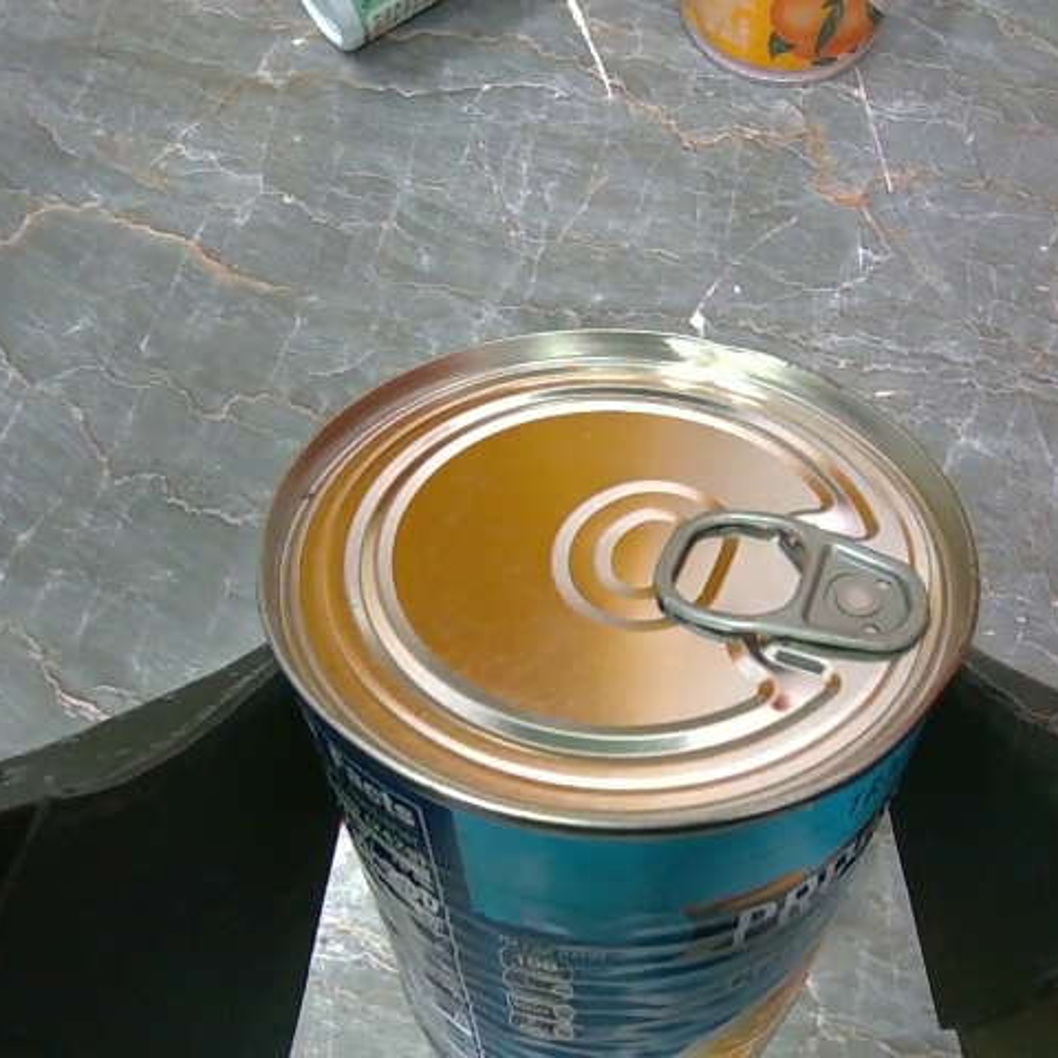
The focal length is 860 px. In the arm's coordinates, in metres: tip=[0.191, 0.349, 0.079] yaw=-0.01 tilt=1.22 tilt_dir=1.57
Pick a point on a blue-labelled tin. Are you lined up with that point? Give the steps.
Blue-labelled tin: pixel (622, 600)
Going straight down, the gripper lands at: (615, 628)
Gap right in the image ~ 0.003 m
Gap up in the image ~ -0.007 m (measured parallel to the ground, though from here the point appears above the landing spot)
Image right, in the arm's axes = (cos(yaw), sin(yaw)) = (cos(-0.01), sin(-0.01)) = (1.000, -0.010)
Image up, in the arm's axes = (-sin(yaw), cos(yaw)) = (0.010, 1.000)
Move = gap right * image right + gap up * image up = 0.003 * (1.000, -0.010) + (-0.007) * (0.010, 1.000) = (0.003, -0.007) m
New position = tip + move = (0.191, 0.349) + (0.003, -0.007) = (0.194, 0.342) m
Length of the move = sqrt(0.003**2 + (-0.007)**2) = 0.008 m
Lined up (within 0.02 m)? 0.008 < 0.02, so yes
